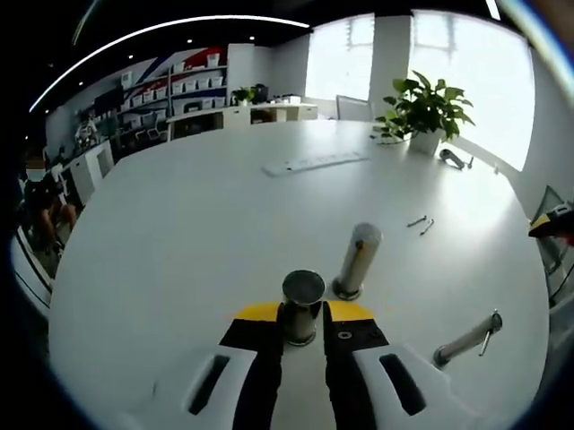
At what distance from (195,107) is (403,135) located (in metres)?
5.00

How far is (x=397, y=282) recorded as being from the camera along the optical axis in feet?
0.52

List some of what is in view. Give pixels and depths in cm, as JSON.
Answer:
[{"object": "potted plant", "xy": [421, 107], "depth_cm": 54.2}, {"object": "white power strip", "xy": [314, 162], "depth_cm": 39.2}]

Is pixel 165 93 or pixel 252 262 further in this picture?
pixel 165 93

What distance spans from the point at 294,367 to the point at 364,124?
1319 millimetres

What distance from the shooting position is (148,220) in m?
0.21

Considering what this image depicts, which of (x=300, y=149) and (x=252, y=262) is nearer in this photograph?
(x=252, y=262)

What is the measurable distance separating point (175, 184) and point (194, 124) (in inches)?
187.63

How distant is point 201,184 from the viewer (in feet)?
0.97

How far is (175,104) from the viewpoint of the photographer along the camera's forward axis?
10.793 ft

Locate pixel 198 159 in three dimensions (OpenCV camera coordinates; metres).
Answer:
(-0.250, -0.147, 0.401)

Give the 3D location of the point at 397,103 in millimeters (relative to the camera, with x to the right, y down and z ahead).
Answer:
(387, -459, 579)

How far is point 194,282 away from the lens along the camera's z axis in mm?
147

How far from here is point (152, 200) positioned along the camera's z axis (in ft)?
0.82

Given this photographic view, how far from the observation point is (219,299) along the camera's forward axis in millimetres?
137

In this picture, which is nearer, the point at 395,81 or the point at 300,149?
the point at 300,149

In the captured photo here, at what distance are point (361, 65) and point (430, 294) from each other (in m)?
3.50

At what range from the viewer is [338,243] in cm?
20.2
